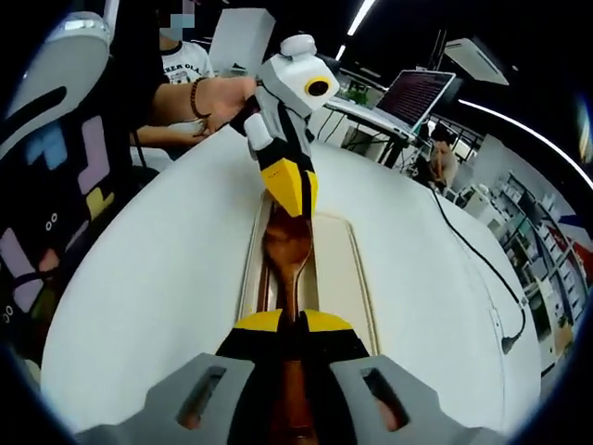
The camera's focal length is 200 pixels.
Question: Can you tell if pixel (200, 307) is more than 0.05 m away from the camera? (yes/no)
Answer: yes

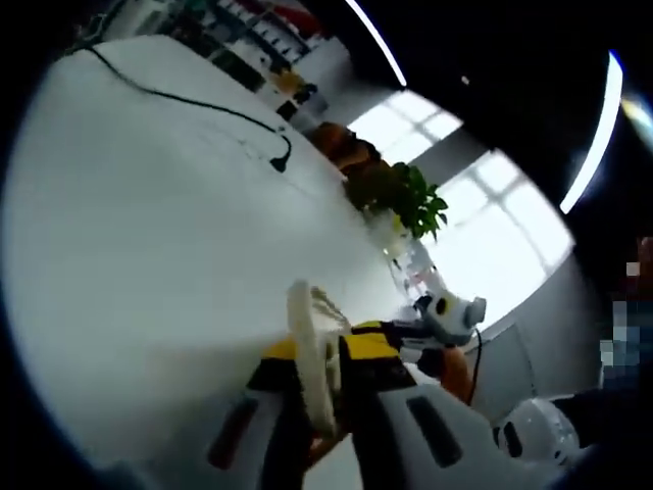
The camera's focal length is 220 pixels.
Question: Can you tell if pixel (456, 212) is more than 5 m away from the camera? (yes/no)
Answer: no

